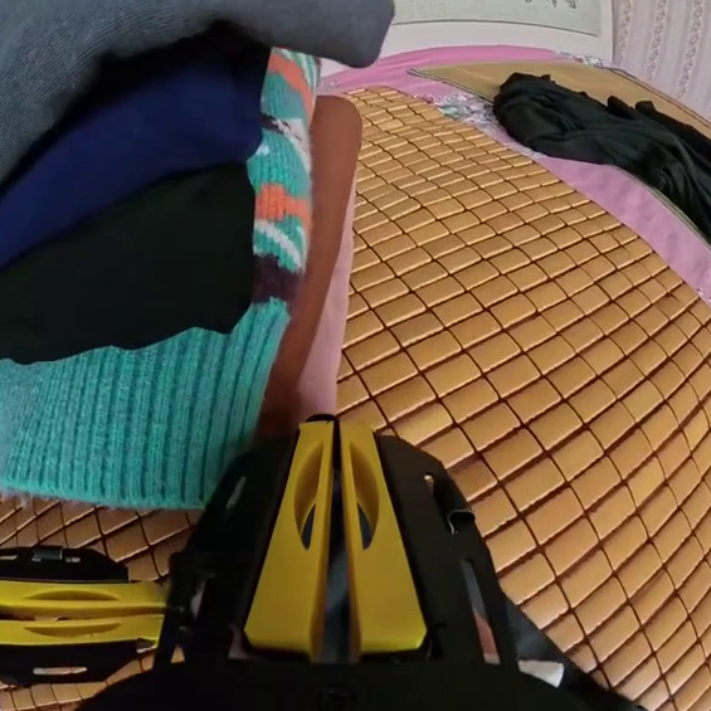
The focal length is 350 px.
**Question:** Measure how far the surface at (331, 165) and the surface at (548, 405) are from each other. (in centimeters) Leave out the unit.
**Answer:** 21.1

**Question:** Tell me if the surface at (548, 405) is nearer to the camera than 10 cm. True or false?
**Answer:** false

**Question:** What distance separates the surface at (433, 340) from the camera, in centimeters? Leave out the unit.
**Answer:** 25.5

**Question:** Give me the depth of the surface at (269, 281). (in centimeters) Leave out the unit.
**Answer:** 13.8

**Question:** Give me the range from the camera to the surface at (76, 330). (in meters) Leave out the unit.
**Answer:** 0.110

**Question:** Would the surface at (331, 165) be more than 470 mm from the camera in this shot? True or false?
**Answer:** false

